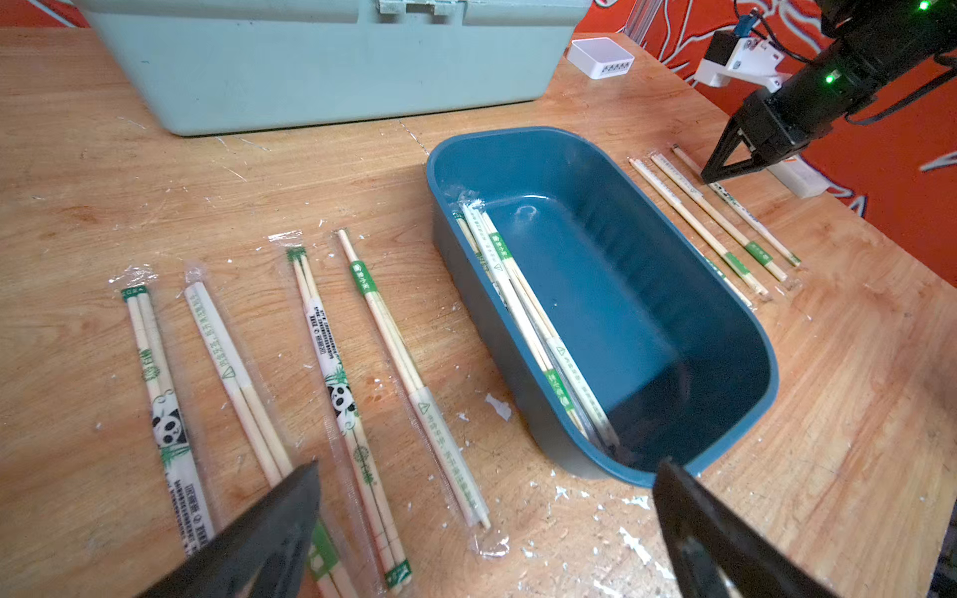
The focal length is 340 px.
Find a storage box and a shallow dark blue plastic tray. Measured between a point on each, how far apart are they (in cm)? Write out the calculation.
Storage box: pixel (227, 65), depth ≈ 24.2 cm
Shallow dark blue plastic tray: pixel (669, 345), depth ≈ 26.6 cm
Offset across the image ≈ 38.5 cm
Depth offset = 26.6 - 24.2 = 2.4 cm
Straight-line distance = √(offset across the image² + depth offset²) = √(38.5² + 2.4²) = 38.6 cm
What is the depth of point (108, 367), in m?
0.177
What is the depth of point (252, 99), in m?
0.268
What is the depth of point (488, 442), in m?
0.202
